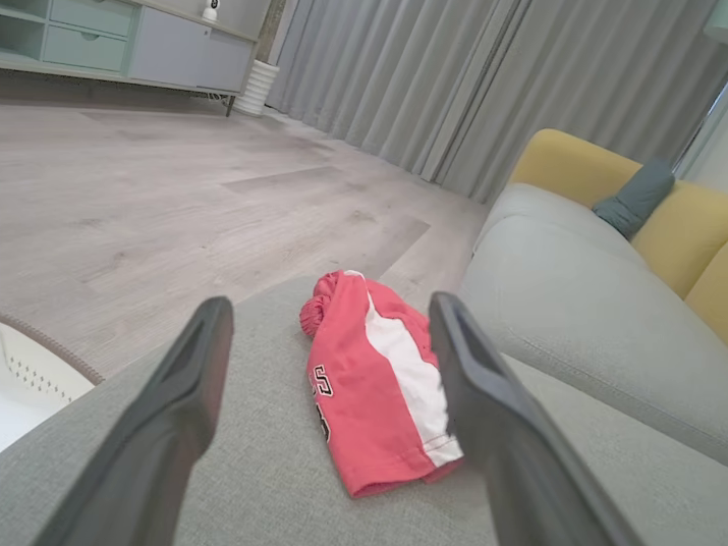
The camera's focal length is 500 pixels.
**Is the spot at pixel (449, 194) set back farther from the camera than the spot at pixel (145, 68)?**
yes

**How far away does the spot at pixel (633, 293) sit from the point where this was shot? Roughly is fine.**
44 inches

**Which is farther from the spot the photo was taken from, the spot at pixel (439, 61) or the spot at pixel (580, 493)?**
the spot at pixel (439, 61)

**distance camera the spot at pixel (158, 392)
Roughly is fine.**
3 inches

**Estimate the true distance between the spot at pixel (145, 68) and the spot at pixel (439, 61). Roughly is fine.**
88 inches

**How far would I have to move to get from the spot at pixel (633, 293) to the spot at pixel (75, 258) in a straight line? Roughly is fine.**
48 inches

